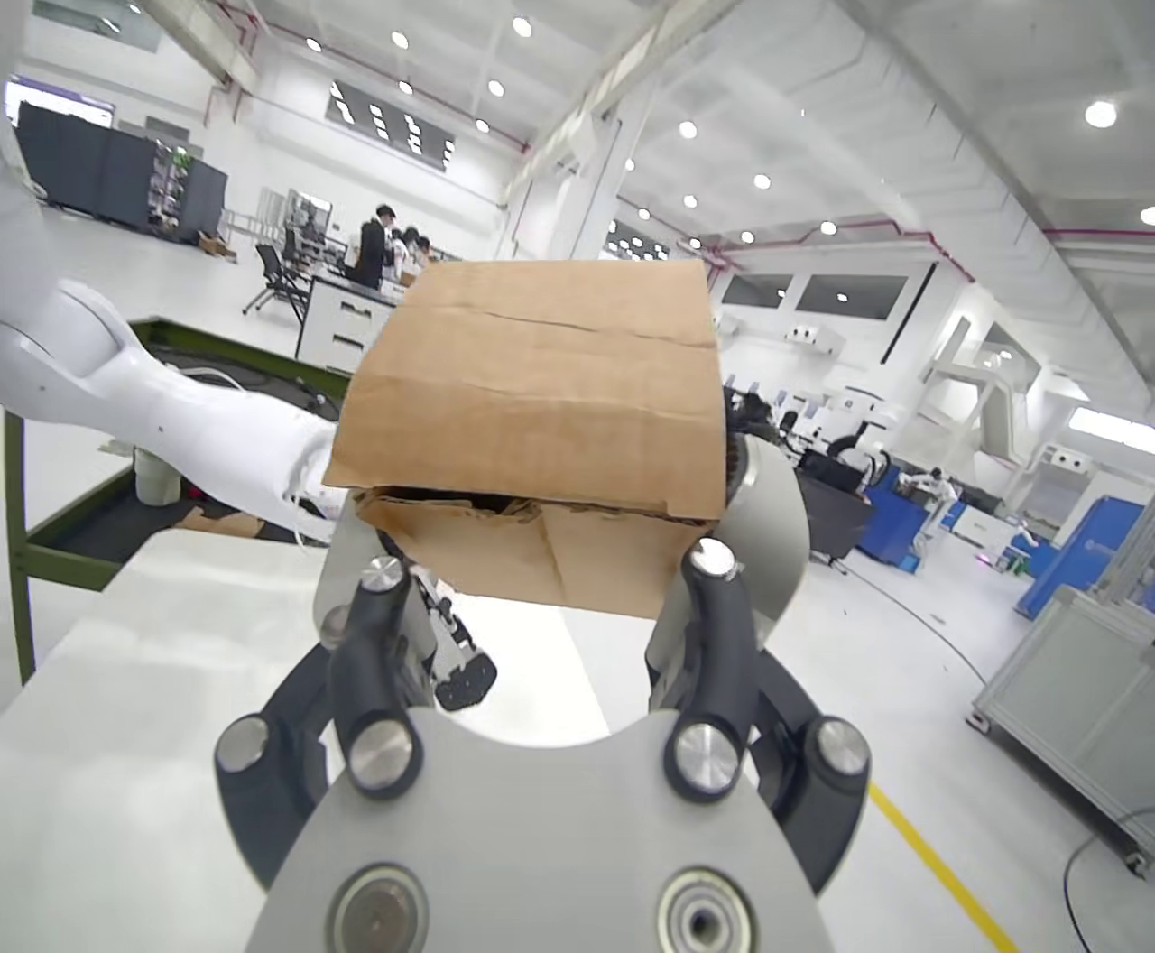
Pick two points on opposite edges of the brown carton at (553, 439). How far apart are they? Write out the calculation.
True size ≈ 7.5 cm
Edges: (336, 439), (724, 439)
Size in pixels = 724 - 336 = 388 px
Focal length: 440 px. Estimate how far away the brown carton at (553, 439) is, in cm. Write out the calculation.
Distance = focal length × true size / size in pixels = 440 × 7.5 / 388 = 8.5 cm
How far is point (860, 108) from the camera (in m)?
3.43
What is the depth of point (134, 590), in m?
0.47
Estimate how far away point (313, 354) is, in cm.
154.8
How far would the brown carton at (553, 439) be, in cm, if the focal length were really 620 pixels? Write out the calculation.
Distance = focal length × true size / size in pixels = 620 × 7.5 / 388 = 12.0 cm
